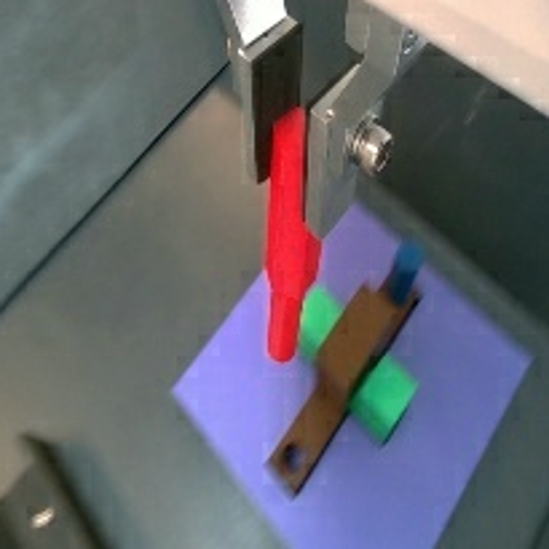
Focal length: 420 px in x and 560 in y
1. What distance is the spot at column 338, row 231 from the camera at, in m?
0.427 m, roughly.
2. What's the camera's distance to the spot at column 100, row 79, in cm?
That's 51.6 cm.
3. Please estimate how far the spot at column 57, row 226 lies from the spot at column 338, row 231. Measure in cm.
34.0 cm or so.
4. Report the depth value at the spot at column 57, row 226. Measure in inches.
I'd say 20.0 in.
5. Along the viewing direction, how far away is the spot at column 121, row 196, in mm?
Looks like 531 mm.
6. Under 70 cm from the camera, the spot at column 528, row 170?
Yes.
